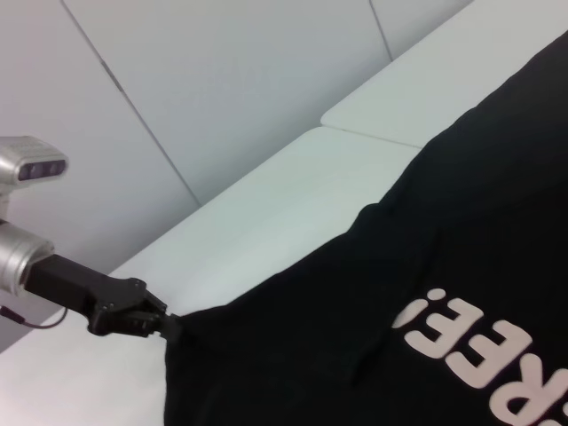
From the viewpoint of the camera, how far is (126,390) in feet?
1.657

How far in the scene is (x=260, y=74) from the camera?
2.592 feet

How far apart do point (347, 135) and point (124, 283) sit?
363mm

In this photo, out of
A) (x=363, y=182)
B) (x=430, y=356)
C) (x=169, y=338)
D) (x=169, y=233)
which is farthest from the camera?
(x=169, y=233)

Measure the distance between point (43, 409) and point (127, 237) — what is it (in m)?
0.297

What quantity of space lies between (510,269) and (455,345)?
78 millimetres

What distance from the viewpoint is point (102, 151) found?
0.739 m

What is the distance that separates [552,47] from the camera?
650mm

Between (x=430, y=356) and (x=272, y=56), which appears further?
(x=272, y=56)

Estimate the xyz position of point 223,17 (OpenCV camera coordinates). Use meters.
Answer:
(-0.090, -0.271, 0.741)

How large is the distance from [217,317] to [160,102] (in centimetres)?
36.0

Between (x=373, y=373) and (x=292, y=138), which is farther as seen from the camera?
(x=292, y=138)

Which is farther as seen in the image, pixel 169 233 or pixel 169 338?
pixel 169 233

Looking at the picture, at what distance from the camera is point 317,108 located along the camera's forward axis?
84.6 centimetres

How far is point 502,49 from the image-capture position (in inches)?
27.86

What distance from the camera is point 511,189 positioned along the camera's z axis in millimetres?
478

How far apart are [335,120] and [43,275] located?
460mm

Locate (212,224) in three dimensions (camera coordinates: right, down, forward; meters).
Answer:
(-0.099, 0.012, 0.695)

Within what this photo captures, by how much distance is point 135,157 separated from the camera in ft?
2.494

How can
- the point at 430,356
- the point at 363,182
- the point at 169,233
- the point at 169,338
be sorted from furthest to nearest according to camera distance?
the point at 169,233, the point at 363,182, the point at 169,338, the point at 430,356

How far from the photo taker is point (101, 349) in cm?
57.9

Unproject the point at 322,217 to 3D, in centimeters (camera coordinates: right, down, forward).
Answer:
(3.7, 0.3, 58.8)

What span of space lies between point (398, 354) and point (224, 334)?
0.567 ft
